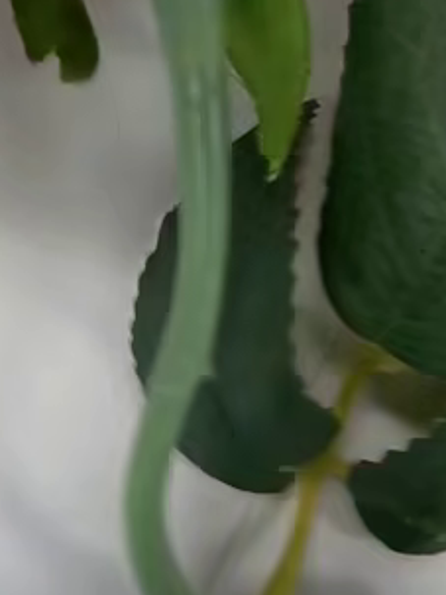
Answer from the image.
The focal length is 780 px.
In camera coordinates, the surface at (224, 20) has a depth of 6.6 cm.
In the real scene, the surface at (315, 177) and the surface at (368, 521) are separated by 4.4 cm, point to point.
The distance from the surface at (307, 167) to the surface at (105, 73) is 2.9 cm.
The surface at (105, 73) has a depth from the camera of 9.8 cm.
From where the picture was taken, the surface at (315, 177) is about 9.7 cm away.
